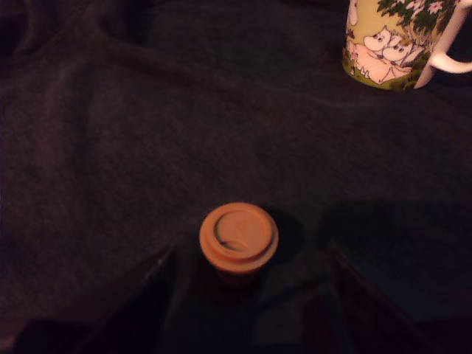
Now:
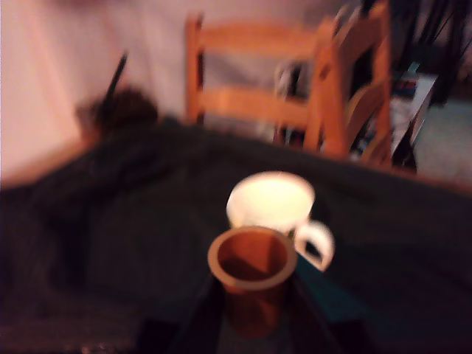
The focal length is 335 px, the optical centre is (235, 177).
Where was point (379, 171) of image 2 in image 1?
out of view
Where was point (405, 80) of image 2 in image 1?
out of view
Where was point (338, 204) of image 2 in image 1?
out of view
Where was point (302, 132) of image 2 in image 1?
out of view
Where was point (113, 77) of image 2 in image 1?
out of view
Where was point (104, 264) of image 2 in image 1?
[168, 37]
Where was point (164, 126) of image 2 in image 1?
out of view
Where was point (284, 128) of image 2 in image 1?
out of view
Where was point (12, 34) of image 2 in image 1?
out of view
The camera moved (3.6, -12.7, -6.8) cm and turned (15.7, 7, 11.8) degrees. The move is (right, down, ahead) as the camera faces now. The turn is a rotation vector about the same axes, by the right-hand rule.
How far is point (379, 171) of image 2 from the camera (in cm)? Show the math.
Match in image 1: out of view, so can't triangulate
Depth ≈ 52.7 cm
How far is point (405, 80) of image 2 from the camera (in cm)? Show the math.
Match in image 1: out of view, so can't triangulate
Depth ≈ 157.6 cm
